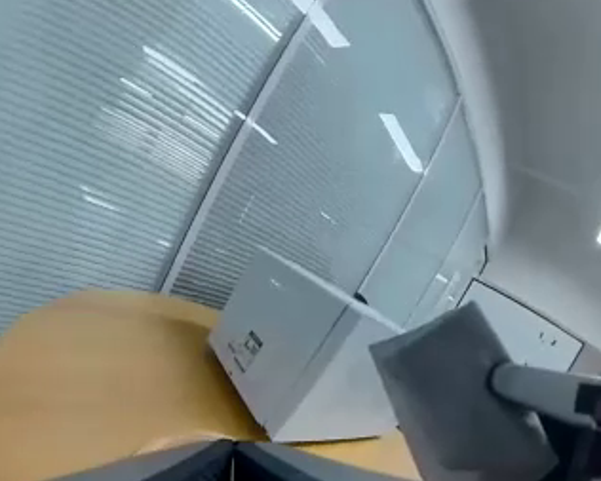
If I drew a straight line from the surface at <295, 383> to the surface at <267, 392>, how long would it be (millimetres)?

59

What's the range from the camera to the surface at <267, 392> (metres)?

0.403

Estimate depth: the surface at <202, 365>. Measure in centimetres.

48.6

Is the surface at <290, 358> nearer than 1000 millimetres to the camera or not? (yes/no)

yes

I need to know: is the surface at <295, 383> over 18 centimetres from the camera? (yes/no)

yes

